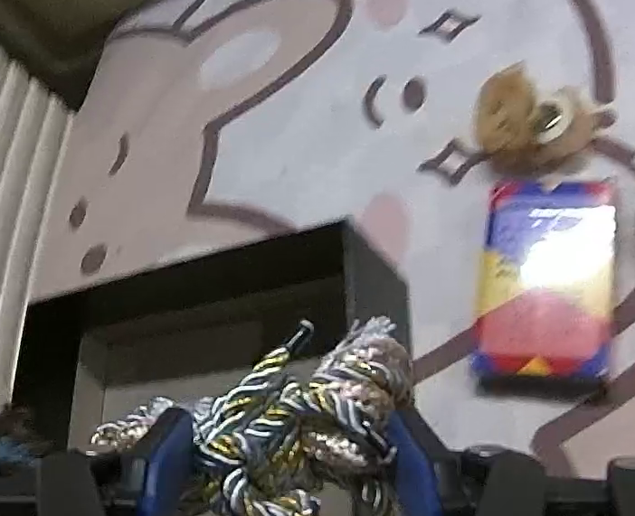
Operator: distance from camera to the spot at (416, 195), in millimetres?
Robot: 343 mm
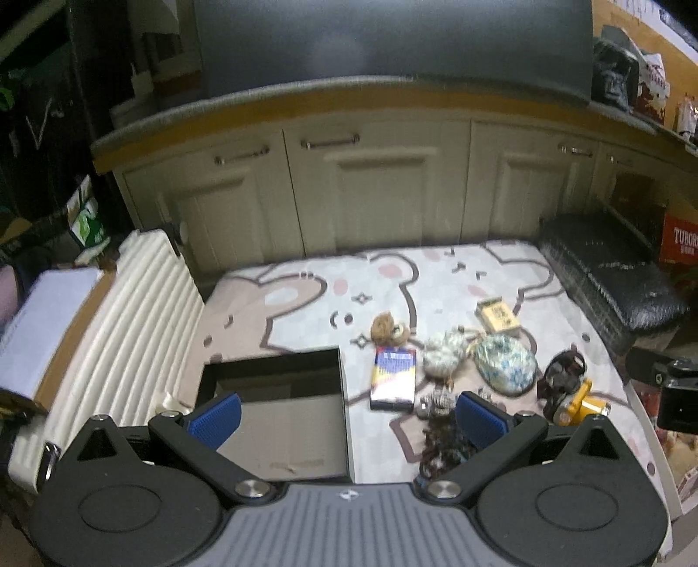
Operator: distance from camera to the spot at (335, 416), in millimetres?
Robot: 422 mm
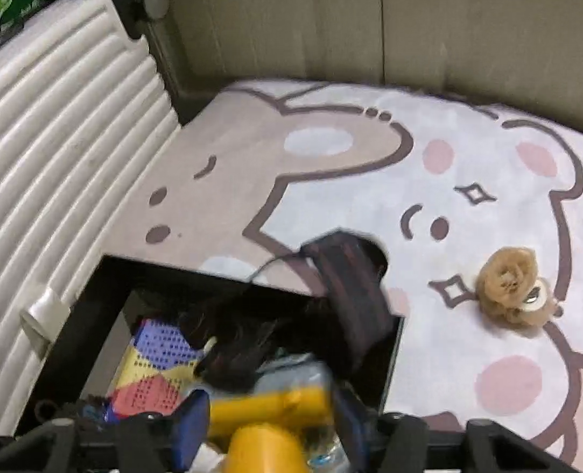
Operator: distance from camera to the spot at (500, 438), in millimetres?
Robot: 72 mm
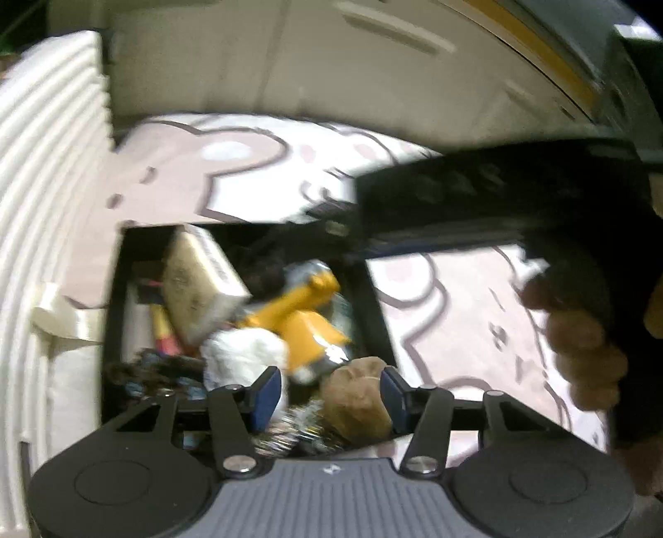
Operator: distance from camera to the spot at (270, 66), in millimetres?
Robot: 369 mm
